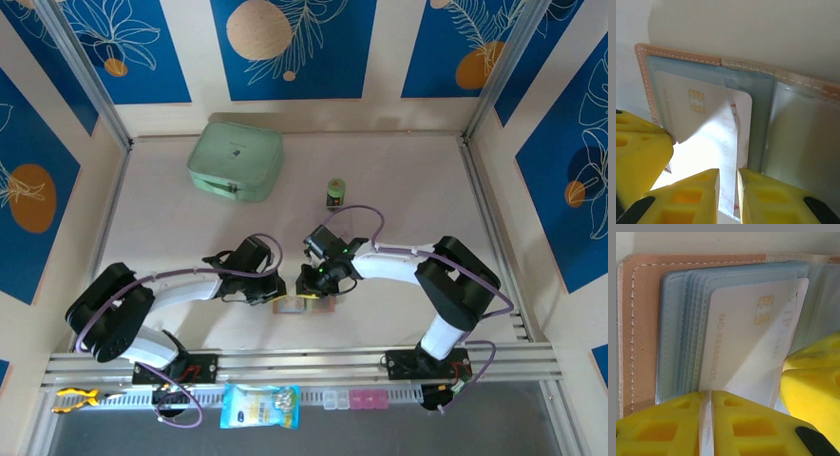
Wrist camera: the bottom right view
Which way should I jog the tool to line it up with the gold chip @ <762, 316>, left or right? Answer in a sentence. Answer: To line up with the gold chip @ <762, 316>, the gripper must shift right.
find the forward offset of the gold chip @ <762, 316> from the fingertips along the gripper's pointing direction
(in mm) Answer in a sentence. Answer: The fingertips would come level with the gold chip @ <762, 316> after a forward move of 15 millimetres.
